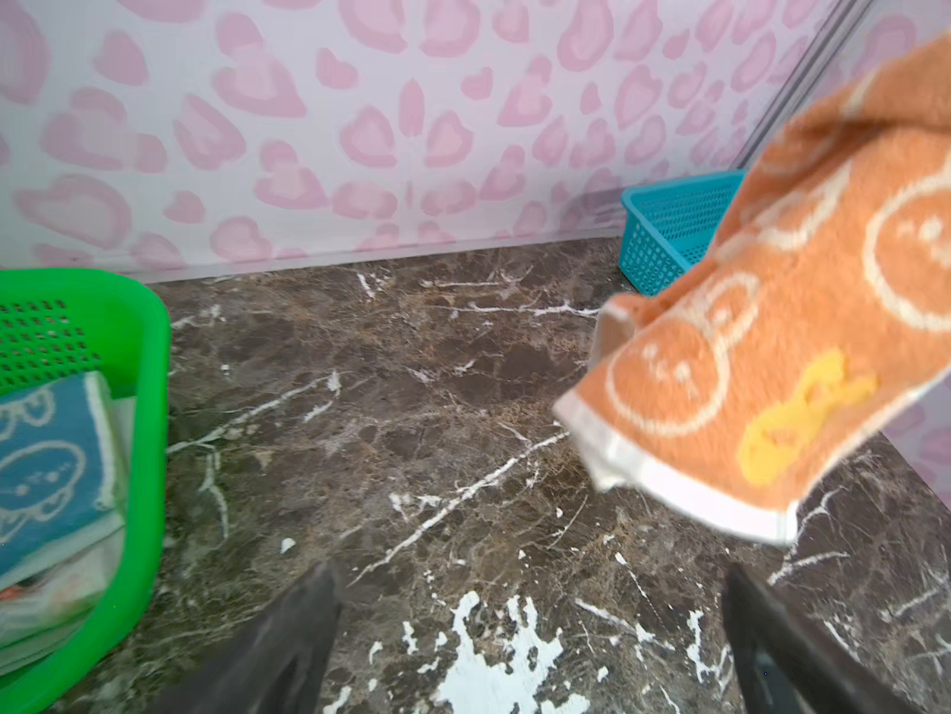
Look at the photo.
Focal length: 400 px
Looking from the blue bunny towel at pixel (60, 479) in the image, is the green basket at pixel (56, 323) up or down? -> up
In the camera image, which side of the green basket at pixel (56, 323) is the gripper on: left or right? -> right
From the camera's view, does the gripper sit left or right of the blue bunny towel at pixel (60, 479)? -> right
